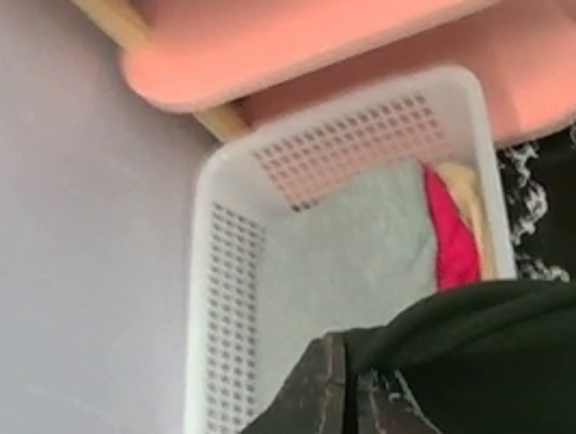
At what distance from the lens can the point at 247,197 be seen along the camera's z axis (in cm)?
76.9

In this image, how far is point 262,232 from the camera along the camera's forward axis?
30.18 inches

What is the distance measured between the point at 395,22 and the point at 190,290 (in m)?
0.270

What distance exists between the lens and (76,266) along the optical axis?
0.600 meters

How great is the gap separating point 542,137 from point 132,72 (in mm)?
353

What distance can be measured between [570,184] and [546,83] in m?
0.092

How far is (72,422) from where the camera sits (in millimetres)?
537

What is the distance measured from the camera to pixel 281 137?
0.734m

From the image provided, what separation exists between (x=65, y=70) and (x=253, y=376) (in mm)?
283

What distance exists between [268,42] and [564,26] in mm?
266

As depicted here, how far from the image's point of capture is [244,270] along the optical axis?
2.412 feet

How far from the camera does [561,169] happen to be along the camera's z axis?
0.692 m

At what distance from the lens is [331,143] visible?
73.3cm

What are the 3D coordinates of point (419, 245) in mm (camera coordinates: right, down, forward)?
(93, 20, 582)

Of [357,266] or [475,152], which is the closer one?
[357,266]

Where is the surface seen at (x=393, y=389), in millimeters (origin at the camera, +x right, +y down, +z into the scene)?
(15, 24, 117)

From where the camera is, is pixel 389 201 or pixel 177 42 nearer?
pixel 389 201

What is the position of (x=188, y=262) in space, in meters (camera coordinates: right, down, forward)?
(-0.083, 0.039, 0.728)

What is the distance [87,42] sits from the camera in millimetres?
717

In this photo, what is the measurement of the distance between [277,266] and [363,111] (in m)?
0.148
